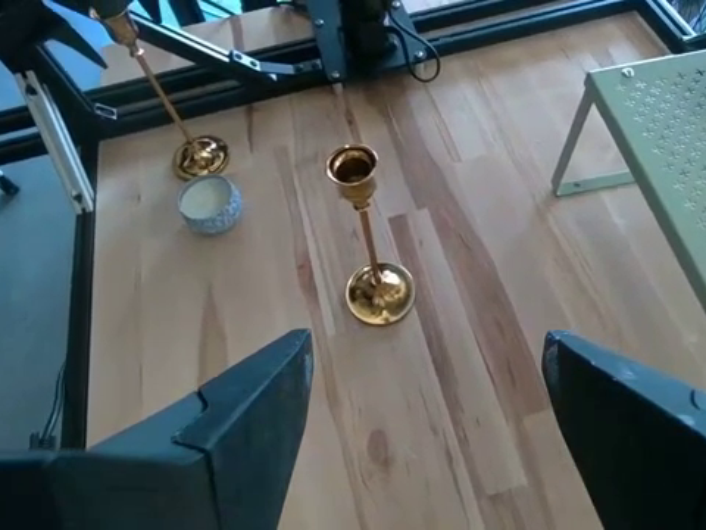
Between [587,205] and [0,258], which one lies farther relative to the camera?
[0,258]

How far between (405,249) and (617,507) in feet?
1.36

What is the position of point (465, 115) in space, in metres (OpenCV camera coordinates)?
(0.136, -0.179, 0.561)

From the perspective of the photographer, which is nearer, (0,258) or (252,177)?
(252,177)

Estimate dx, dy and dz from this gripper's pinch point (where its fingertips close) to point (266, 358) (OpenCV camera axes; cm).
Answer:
(-3.5, -0.2, -1.9)

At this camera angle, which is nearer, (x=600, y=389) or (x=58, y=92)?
(x=600, y=389)

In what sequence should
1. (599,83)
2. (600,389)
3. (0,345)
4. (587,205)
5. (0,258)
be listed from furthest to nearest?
1. (0,258)
2. (0,345)
3. (587,205)
4. (599,83)
5. (600,389)

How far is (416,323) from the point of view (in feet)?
1.47

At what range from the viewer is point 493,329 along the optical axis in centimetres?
43.3

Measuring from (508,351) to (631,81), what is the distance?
0.24m

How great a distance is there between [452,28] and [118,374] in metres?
0.58

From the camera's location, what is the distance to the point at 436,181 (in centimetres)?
52.2

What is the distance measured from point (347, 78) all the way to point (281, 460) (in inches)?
22.89

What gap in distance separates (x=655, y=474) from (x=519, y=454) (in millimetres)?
350

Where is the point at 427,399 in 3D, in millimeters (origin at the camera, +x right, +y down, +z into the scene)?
(66, 118, 413)

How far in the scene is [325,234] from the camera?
1.672 feet

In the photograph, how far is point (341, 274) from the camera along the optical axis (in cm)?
48.5

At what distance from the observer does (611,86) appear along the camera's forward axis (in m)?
0.35

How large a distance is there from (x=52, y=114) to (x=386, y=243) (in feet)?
1.30

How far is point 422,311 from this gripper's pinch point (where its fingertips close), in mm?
349

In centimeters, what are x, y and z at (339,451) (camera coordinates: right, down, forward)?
(-1.1, 15.7, 40.4)

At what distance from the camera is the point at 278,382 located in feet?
0.27

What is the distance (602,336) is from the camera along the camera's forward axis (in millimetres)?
415

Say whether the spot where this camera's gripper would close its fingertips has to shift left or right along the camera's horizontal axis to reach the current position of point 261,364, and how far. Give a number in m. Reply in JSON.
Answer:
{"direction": "left", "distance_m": 0.036}

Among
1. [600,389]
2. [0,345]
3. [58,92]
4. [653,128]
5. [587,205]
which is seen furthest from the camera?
[0,345]

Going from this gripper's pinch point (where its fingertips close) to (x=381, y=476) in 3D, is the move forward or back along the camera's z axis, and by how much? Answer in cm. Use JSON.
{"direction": "forward", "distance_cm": 28.2}

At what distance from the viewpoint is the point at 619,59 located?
22.45 inches
